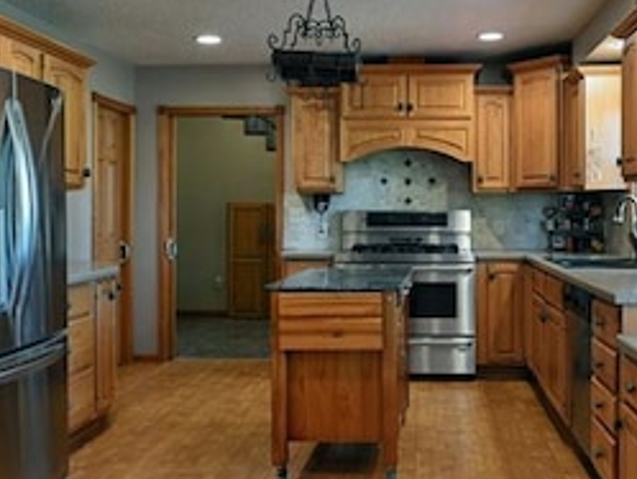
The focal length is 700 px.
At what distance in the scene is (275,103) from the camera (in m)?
6.04

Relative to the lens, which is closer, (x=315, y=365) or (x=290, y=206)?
(x=315, y=365)

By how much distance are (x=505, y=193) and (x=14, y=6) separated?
148 inches

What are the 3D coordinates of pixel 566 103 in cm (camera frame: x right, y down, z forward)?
(188, -102, 504)

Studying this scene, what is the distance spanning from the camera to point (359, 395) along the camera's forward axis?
3.36 meters

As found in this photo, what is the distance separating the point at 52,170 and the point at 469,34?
3.04 metres

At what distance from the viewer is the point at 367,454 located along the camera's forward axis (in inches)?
149

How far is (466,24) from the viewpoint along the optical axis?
4.59 meters

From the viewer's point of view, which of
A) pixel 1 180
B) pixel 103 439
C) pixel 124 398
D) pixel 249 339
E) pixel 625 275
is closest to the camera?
pixel 1 180

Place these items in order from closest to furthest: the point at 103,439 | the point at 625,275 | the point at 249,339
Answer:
the point at 625,275
the point at 103,439
the point at 249,339

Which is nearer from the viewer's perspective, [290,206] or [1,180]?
[1,180]

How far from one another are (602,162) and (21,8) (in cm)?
385

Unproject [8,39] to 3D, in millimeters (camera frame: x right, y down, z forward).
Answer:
(-1577, -1048, 3848)

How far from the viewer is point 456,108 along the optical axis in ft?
17.8

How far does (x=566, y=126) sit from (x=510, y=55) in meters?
0.88

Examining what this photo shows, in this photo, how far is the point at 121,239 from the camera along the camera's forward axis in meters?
6.04

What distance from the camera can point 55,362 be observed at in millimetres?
3167

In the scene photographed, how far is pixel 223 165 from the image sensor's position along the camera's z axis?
9471 millimetres

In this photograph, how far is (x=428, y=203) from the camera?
19.2ft

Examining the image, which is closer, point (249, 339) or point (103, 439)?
point (103, 439)

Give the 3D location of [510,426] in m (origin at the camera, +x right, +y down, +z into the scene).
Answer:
(1.16, 1.11, 4.12)

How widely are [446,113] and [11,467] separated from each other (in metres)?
3.83

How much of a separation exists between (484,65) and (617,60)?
1.36 metres
